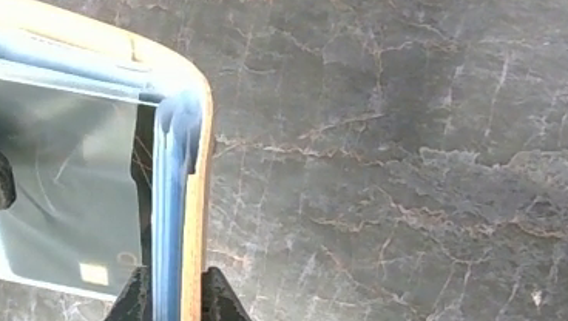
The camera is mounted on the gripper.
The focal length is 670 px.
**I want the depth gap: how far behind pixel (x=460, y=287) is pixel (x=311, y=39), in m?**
0.054 m

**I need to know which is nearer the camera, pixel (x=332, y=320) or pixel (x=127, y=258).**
pixel (x=127, y=258)

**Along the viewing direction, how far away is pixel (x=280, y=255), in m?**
0.267 m

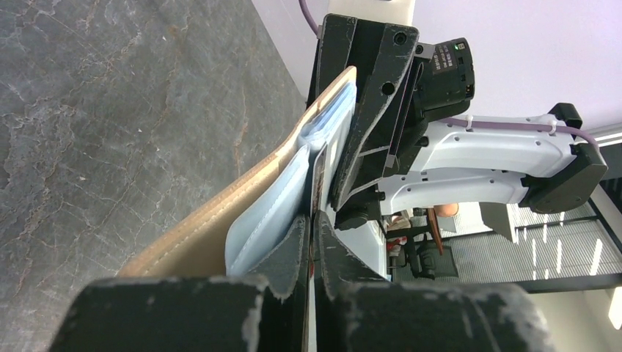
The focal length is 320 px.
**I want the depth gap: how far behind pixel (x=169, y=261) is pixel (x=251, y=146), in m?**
0.378 m

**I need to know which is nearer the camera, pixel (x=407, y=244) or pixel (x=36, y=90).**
pixel (x=36, y=90)

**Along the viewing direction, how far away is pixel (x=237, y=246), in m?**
0.101 m

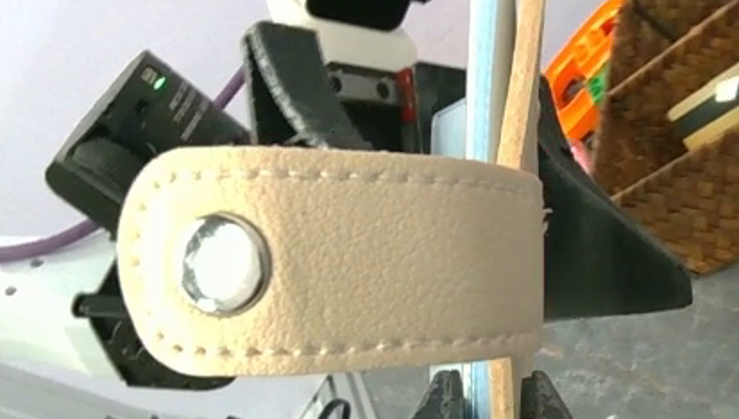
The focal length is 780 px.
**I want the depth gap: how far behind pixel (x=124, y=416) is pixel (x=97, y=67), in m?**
0.240 m

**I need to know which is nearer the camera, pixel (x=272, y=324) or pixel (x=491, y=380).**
pixel (x=272, y=324)

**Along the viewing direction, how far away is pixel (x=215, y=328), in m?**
0.080 m

